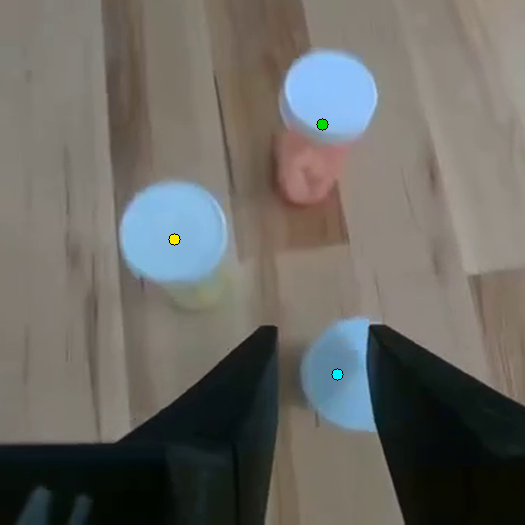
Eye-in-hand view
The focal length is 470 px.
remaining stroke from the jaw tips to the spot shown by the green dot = 0.04 m
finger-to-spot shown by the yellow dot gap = 0.05 m
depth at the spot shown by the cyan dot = 0.11 m
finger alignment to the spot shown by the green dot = 0.00 m left and 0.05 m up
